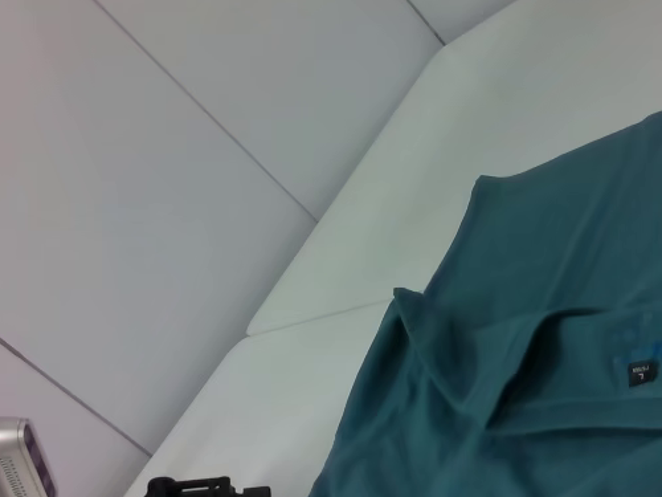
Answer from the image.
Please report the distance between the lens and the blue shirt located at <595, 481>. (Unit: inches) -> 15.0 inches
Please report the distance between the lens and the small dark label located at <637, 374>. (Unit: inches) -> 16.3 inches
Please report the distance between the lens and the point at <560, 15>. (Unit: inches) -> 37.8 inches
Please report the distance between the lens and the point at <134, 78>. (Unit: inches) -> 39.2 inches
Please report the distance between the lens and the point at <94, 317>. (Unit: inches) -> 37.1 inches
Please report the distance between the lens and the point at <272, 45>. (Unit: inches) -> 43.2 inches
